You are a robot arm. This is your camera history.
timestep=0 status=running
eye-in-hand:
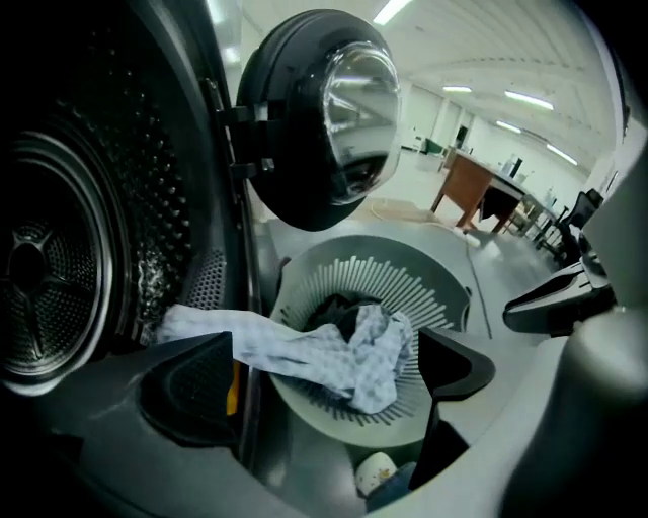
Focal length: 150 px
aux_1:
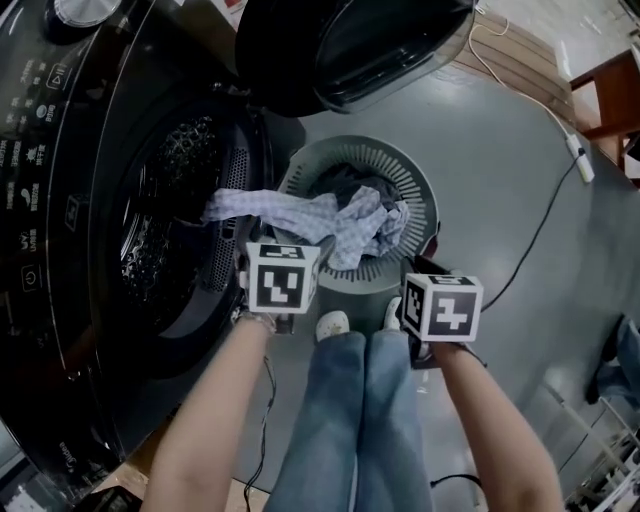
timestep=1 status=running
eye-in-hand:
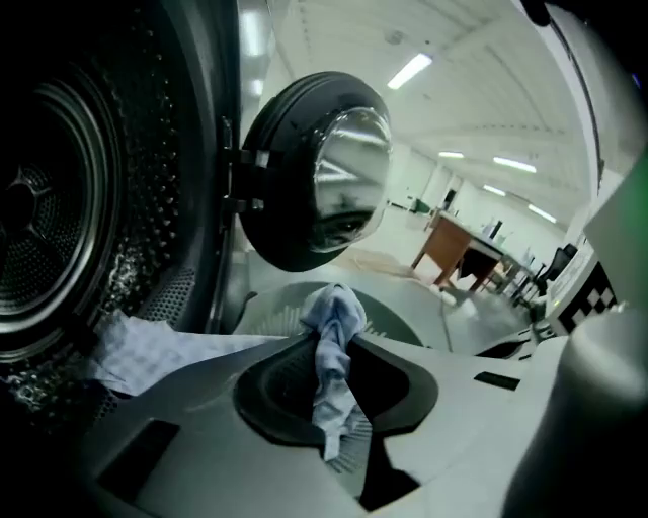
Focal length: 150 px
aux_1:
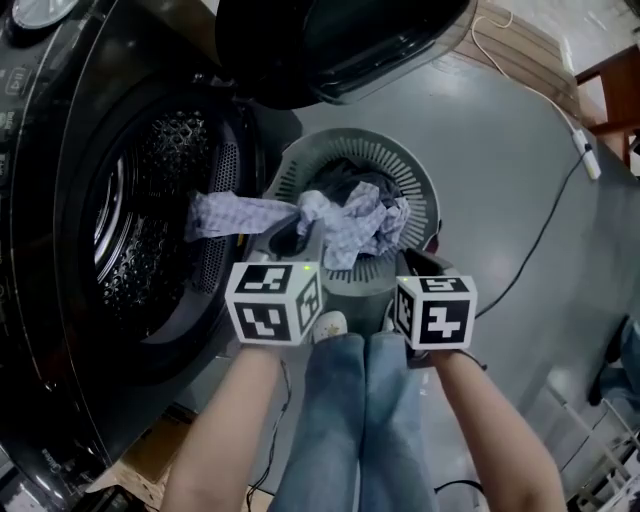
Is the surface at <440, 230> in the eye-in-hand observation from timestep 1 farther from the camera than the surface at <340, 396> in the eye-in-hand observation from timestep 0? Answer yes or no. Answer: yes
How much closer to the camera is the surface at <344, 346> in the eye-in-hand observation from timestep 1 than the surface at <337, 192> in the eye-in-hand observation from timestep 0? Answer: 0.155 m
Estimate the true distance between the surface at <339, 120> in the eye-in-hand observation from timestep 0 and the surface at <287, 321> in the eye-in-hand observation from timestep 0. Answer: 0.343 m
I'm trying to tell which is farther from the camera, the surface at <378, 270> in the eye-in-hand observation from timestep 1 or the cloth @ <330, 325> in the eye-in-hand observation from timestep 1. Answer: the surface at <378, 270> in the eye-in-hand observation from timestep 1
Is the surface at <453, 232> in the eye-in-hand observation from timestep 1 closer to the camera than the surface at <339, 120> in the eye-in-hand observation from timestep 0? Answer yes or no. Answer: no
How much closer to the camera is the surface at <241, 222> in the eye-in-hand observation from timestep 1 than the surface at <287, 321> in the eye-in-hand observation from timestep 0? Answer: 0.060 m
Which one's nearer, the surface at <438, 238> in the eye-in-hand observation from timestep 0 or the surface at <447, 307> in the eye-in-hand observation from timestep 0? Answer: the surface at <447, 307> in the eye-in-hand observation from timestep 0
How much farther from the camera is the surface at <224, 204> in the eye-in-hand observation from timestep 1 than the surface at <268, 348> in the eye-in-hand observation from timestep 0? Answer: 0.025 m
